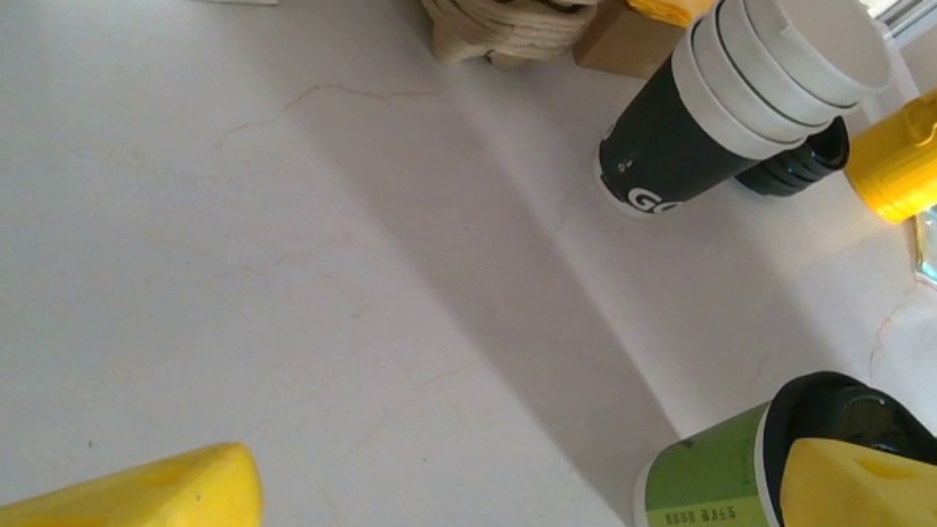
Question: Left/right offset of the cup at (676, 142) with respect to the end effector (cm)?
Answer: right 8.7

Question: How far ahead of the fingertips is the cup at (676, 142), measured along the gripper's pointing direction (cm)?
Answer: 26.2

